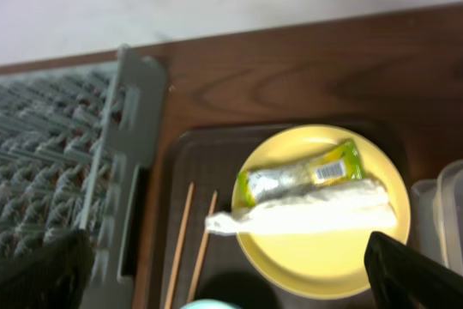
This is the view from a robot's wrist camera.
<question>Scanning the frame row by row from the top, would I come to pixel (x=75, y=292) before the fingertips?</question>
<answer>no</answer>
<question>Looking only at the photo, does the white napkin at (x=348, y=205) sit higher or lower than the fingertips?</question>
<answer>higher</answer>
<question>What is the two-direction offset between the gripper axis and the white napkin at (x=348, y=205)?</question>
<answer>13.0 centimetres to the right, then 10.1 centimetres down</answer>
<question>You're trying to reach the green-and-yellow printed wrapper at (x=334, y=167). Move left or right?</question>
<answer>right</answer>
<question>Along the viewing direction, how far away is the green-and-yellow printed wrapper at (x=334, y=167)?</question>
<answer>about 30.4 centimetres</answer>
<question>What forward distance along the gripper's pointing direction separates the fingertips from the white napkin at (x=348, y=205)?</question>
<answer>about 17.3 centimetres</answer>
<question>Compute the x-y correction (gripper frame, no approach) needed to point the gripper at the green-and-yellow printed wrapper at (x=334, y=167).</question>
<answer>11.9 centimetres to the right, then 7.0 centimetres down</answer>
